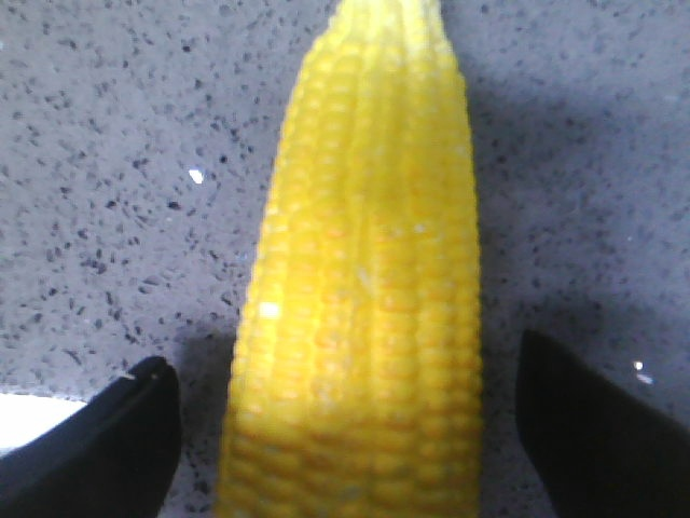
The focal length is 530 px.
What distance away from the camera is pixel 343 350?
92mm

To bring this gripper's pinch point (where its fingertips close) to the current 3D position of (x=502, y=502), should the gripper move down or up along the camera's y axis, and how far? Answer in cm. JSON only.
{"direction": "down", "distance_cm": 3.1}

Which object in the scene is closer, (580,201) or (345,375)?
(345,375)

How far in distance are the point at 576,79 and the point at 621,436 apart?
0.323 ft

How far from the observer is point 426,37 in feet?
0.358

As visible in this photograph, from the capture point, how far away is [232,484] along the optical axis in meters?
0.095

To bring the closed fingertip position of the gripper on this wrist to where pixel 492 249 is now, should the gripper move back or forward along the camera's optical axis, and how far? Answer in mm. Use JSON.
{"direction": "forward", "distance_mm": 21}

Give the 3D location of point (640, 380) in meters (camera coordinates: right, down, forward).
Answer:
(0.075, 0.034, 0.135)

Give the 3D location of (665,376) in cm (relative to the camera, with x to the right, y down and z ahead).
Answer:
(8.2, 3.3, 13.5)

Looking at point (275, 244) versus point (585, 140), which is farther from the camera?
point (585, 140)

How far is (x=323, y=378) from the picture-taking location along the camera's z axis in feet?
0.299

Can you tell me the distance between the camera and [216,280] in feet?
0.441

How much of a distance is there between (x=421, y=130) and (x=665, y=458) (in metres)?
0.065

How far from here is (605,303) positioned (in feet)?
0.448

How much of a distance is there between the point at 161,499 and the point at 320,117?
0.082m

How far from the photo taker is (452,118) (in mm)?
107

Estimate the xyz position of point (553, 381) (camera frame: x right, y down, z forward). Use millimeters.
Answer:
(40, 25, 101)

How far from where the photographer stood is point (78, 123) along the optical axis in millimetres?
138

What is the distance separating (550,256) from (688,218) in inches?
1.49

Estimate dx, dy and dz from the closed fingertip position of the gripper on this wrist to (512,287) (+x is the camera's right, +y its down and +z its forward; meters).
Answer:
(0.041, -0.021, 0.020)

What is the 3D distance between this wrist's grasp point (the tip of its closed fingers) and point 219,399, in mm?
37

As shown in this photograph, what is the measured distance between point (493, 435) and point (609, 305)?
44mm

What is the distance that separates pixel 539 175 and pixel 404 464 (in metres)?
0.085

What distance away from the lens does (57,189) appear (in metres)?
0.136

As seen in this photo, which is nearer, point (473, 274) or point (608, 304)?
point (473, 274)
